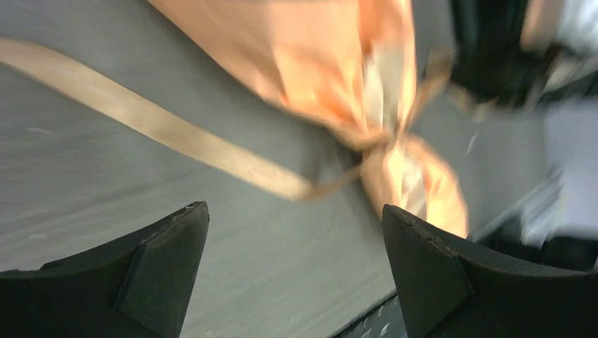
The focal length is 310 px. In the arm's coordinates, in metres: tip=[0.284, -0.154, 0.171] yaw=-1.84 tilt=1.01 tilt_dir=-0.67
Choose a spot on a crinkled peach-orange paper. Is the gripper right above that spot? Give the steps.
Crinkled peach-orange paper: pixel (320, 54)
Spot straight below the gripper: (207, 194)
Error right in the image ≈ 0.047 m
Error up in the image ≈ 0.100 m
Image right, in the arm's axes = (cos(yaw), sin(yaw)) = (cos(-1.84), sin(-1.84)) = (-0.266, -0.964)
Image up, in the arm's axes = (-sin(yaw), cos(yaw)) = (0.964, -0.266)
Move = error right * image right + error up * image up = 0.047 * (-0.266, -0.964) + 0.100 * (0.964, -0.266) = (0.084, -0.072) m
Target = tip + move = (0.284, -0.154) + (0.084, -0.072) = (0.368, -0.226) m
Distance to move = sqrt(0.084^2 + (-0.072)^2) = 0.111 m
Lined up (within 0.02 m)? 0.111 >= 0.02, so no
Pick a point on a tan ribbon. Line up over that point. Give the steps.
Tan ribbon: pixel (40, 63)
Spot straight below the gripper: (207, 194)
Error right in the image ≈ -0.118 m
Error up in the image ≈ 0.094 m
Image right, in the arm's axes = (cos(yaw), sin(yaw)) = (cos(-1.84), sin(-1.84)) = (-0.266, -0.964)
Image up, in the arm's axes = (-sin(yaw), cos(yaw)) = (0.964, -0.266)
Move = error right * image right + error up * image up = -0.118 * (-0.266, -0.964) + 0.094 * (0.964, -0.266) = (0.122, 0.089) m
Target = tip + move = (0.284, -0.154) + (0.122, 0.089) = (0.406, -0.065) m
Distance to move = sqrt(0.122^2 + 0.089^2) = 0.151 m
Lined up already (within 0.02 m)? 0.151 >= 0.02, so no
